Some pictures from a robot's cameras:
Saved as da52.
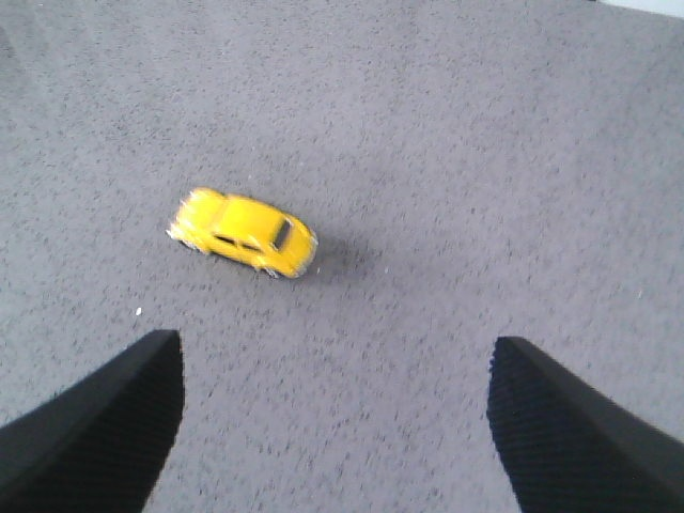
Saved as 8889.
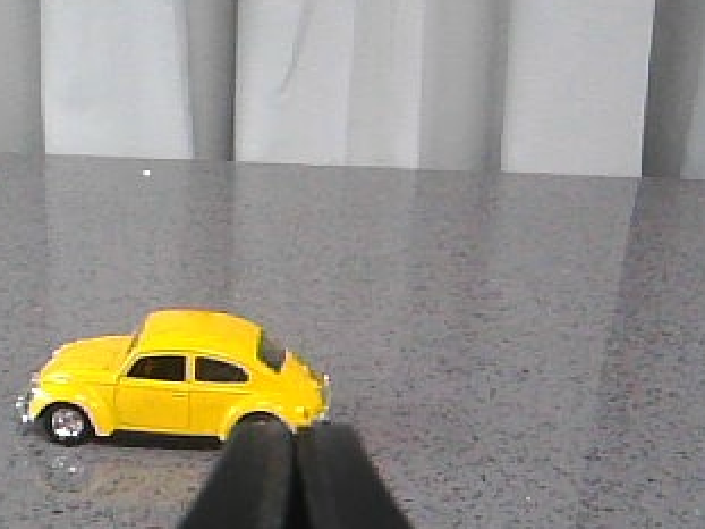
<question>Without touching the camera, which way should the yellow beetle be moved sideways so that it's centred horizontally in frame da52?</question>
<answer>right</answer>
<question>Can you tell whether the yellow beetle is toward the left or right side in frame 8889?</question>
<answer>left</answer>
